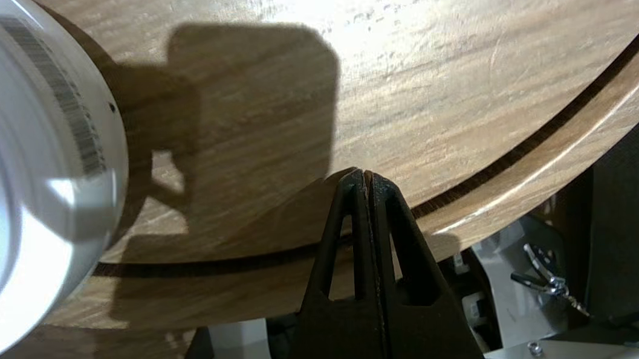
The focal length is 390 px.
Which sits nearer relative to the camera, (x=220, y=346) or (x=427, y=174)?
(x=427, y=174)

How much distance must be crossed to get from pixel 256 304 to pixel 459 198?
0.082m

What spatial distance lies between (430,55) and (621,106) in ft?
0.230

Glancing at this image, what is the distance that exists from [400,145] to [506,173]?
41 mm

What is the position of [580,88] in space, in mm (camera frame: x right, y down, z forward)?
(88, -31, 131)

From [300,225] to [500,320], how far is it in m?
0.542

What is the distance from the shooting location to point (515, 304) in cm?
56.1

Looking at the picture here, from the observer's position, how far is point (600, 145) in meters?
0.134

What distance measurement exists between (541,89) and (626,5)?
3.4cm

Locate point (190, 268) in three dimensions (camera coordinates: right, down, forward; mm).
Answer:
(-44, 31, 138)

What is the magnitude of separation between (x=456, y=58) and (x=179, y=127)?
0.087 metres

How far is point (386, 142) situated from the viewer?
13.2 cm

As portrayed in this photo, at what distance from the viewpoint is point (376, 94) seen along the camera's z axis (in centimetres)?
12.5

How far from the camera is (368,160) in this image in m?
0.133

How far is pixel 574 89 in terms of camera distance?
5.14 inches

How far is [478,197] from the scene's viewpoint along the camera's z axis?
0.138 meters

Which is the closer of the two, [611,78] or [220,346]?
[611,78]

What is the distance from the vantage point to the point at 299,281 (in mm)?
139

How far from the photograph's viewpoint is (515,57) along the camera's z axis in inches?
4.89

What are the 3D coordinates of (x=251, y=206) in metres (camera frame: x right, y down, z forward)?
(-0.022, 0.009, 0.134)
